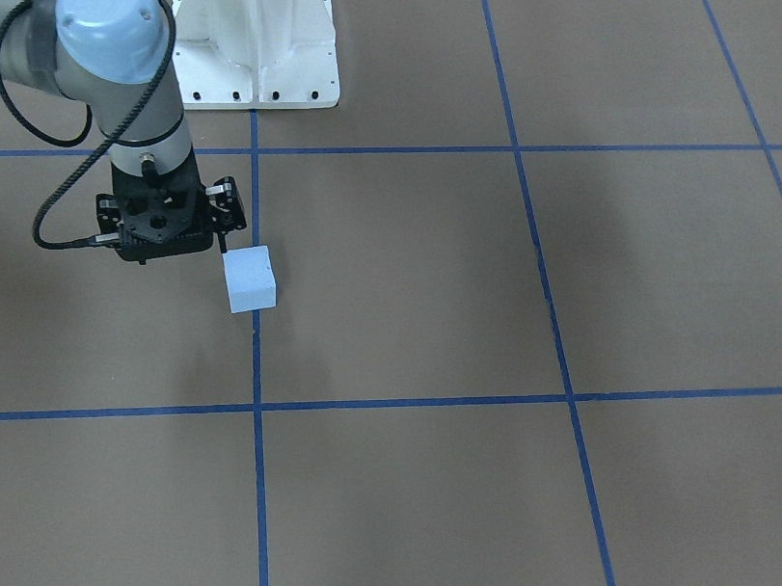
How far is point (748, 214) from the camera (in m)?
0.996
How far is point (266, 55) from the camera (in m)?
1.018
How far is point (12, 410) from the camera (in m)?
0.818
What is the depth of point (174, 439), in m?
0.814
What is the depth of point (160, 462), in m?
0.804
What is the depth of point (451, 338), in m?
0.887
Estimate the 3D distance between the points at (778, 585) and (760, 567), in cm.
2.7
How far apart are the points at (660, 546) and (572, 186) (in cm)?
51.8
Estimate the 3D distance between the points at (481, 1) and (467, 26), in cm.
6.5
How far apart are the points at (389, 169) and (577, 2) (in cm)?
50.4
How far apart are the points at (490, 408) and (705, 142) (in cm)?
59.2
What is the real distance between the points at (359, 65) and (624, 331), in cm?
57.5
